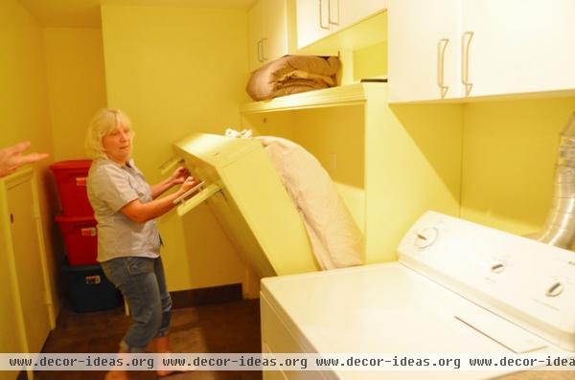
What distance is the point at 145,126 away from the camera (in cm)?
318

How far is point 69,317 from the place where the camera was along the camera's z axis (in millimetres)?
3363

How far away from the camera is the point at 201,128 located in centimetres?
330

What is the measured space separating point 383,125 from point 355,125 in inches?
29.7

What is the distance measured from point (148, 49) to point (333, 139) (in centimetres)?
153

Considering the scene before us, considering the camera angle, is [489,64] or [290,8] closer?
[489,64]

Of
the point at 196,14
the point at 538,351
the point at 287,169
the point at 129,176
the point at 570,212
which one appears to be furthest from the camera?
the point at 196,14

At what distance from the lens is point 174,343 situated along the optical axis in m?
2.92

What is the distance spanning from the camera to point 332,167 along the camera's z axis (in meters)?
2.65

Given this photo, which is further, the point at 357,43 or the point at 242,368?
the point at 242,368

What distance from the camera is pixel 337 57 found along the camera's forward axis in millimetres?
2541

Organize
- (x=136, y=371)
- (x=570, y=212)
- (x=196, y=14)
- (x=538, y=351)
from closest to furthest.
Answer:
(x=538, y=351) → (x=570, y=212) → (x=136, y=371) → (x=196, y=14)

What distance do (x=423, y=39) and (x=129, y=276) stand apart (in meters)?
1.75

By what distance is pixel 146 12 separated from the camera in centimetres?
308

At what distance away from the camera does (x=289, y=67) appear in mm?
2436

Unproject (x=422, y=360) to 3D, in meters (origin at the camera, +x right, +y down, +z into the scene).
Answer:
(0.32, 0.41, 1.04)

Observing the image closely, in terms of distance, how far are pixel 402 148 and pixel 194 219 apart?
6.85ft

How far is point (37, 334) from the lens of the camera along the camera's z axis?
8.94 ft

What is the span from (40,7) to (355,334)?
3144 mm

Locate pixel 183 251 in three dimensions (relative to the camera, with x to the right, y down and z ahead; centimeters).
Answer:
(-81, 48, 338)

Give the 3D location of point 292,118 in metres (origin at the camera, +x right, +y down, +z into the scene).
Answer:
(0.04, -0.56, 3.42)

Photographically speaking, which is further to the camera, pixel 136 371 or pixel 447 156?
pixel 136 371

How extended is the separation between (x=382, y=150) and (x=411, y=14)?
495 millimetres
